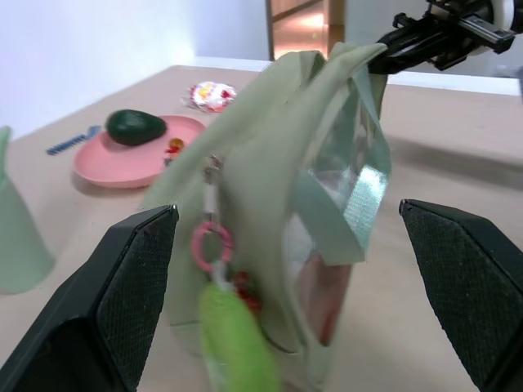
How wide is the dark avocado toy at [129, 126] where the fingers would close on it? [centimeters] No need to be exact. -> 5 cm wide.
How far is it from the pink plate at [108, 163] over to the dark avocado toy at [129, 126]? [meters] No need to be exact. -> Close to 0.06 m.
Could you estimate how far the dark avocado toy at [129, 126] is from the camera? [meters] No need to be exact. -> Its depth is about 0.48 m.
